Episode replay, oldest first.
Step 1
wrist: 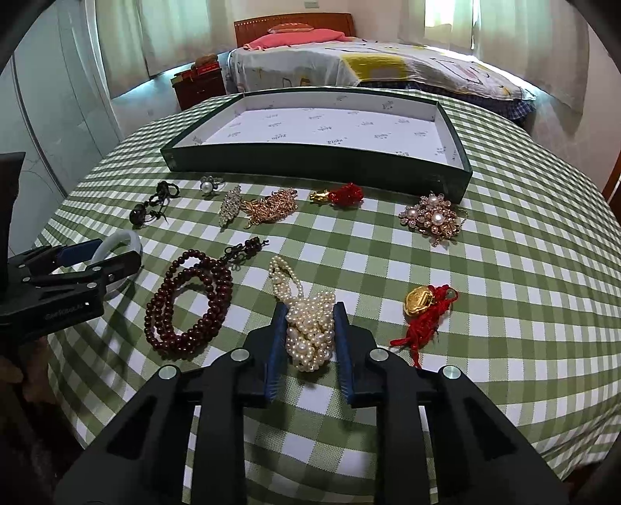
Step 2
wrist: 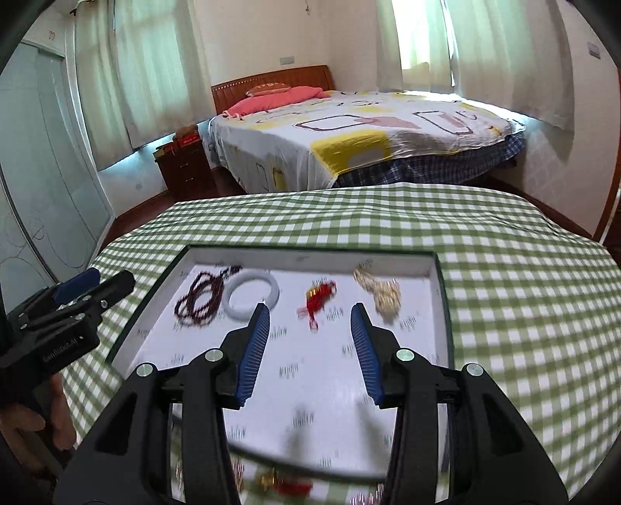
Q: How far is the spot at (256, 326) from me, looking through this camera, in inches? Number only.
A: 3.9
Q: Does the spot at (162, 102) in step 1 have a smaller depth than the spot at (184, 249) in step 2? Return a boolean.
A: False
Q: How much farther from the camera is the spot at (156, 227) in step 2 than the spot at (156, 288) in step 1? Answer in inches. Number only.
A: 14.7
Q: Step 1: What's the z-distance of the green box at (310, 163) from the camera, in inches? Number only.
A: 7.8
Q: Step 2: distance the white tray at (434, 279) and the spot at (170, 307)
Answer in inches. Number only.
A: 12.7
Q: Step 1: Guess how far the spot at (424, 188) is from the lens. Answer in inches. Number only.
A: 7.0
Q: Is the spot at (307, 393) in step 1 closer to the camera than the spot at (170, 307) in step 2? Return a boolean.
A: True
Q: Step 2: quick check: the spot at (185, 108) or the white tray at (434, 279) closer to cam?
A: white tray at (434, 279)
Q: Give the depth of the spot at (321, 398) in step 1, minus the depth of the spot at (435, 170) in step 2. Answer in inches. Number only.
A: -22.8
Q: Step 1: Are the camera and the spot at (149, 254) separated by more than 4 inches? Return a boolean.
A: True
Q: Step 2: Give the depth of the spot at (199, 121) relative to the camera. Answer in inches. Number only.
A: 74.4
